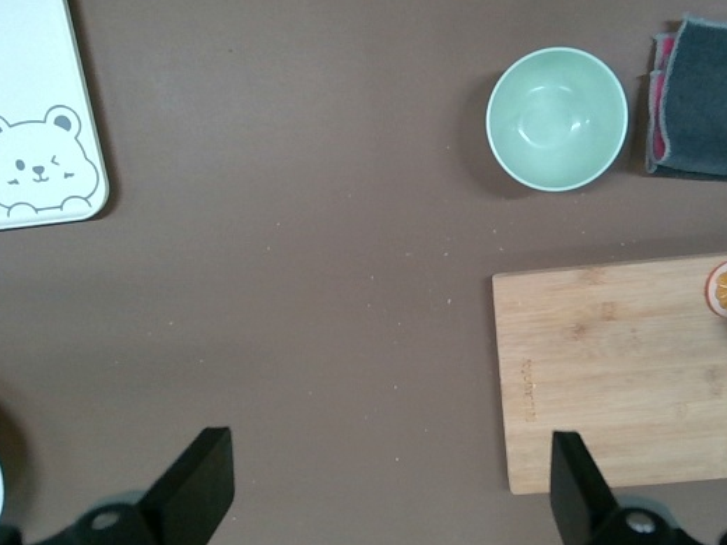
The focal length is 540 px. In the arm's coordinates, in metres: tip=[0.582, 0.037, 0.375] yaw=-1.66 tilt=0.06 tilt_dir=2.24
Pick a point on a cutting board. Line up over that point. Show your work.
Cutting board: pixel (617, 355)
Spot straight below the gripper: (433, 248)
Error right in the image ~ 0.181 m
Error up in the image ~ -0.106 m
Image right, in the arm's axes = (cos(yaw), sin(yaw)) = (cos(-1.66), sin(-1.66)) = (-0.089, -0.996)
Image up, in the arm's axes = (-sin(yaw), cos(yaw)) = (0.996, -0.089)
Move = error right * image right + error up * image up = 0.181 * (-0.089, -0.996) + (-0.106) * (0.996, -0.089) = (-0.122, -0.171) m
Goal = tip + move = (0.582, 0.037) + (-0.122, -0.171) = (0.460, -0.134) m
Distance to move = sqrt((-0.122)**2 + (-0.171)**2) = 0.210 m
Lined up before the move (within 0.02 m)? 0.210 >= 0.02, so no
